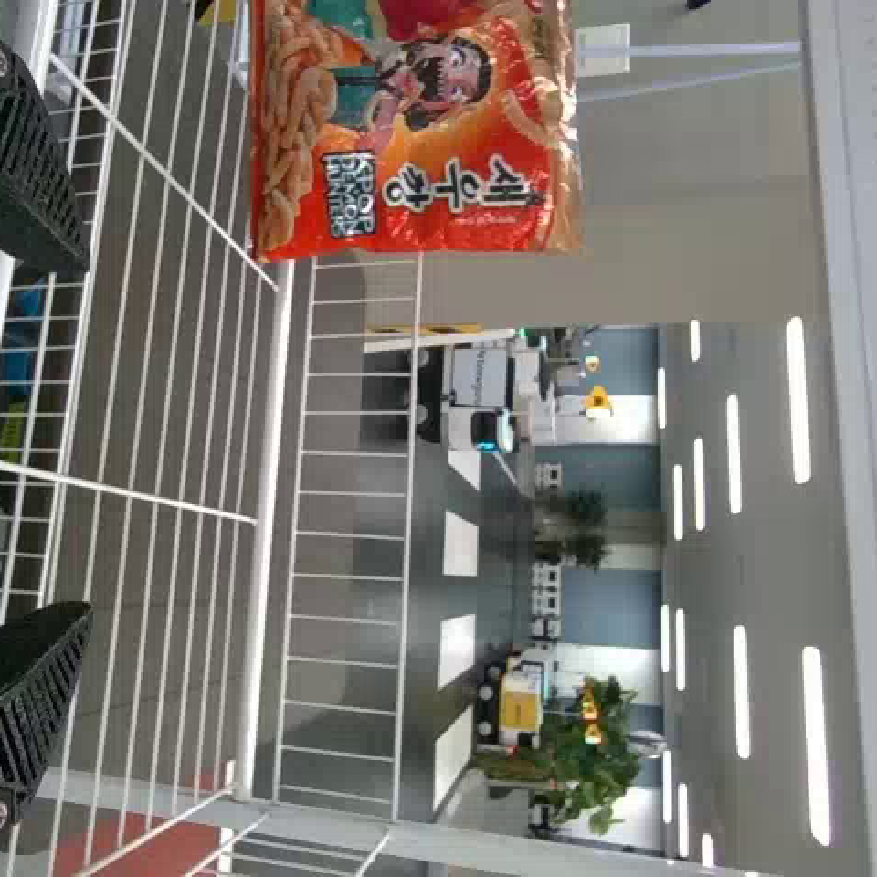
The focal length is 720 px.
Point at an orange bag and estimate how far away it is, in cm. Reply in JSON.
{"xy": [415, 128], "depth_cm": 43.5}
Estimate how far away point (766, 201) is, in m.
1.435
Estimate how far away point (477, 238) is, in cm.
45.3
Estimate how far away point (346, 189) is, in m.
0.442
